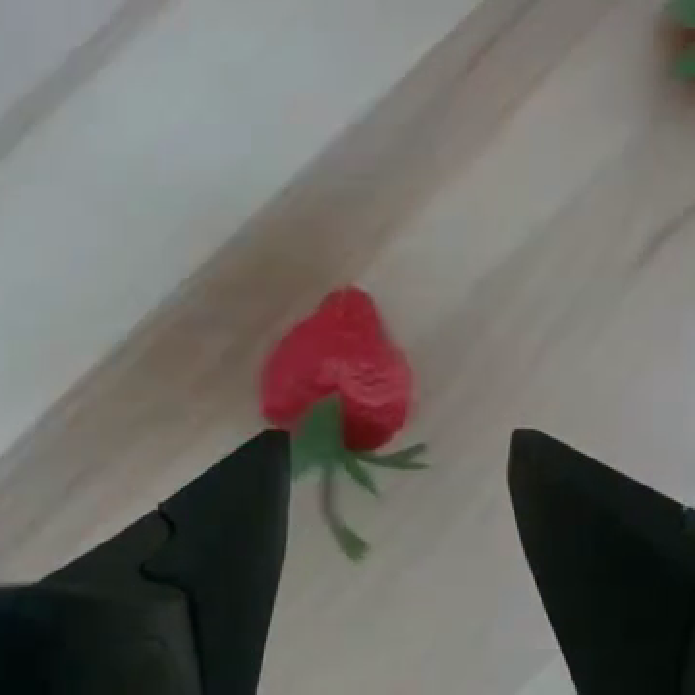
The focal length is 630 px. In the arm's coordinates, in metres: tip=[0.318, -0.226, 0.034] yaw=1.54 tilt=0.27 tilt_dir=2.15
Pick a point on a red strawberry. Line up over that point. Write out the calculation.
Red strawberry: pixel (340, 377)
Going straight down, the gripper lands at: (380, 433)
Offset right in the image ≈ -0.008 m
Offset up in the image ≈ 0.013 m
Image right, in the arm's axes = (cos(yaw), sin(yaw)) = (cos(1.54), sin(1.54)) = (0.031, 1.000)
Image up, in the arm's axes = (-sin(yaw), cos(yaw)) = (-1.000, 0.031)
Move = offset right · image right + offset up · image up = -0.008 · (0.031, 1.000) + 0.013 · (-1.000, 0.031) = (-0.013, -0.008) m
Goal = tip + move = (0.318, -0.226) + (-0.013, -0.008) = (0.305, -0.234) m
Length of the move = √((-0.013)² + (-0.008)²) = 0.015 m
Lined up before moving (within 0.02 m)? 0.015 < 0.02, so yes
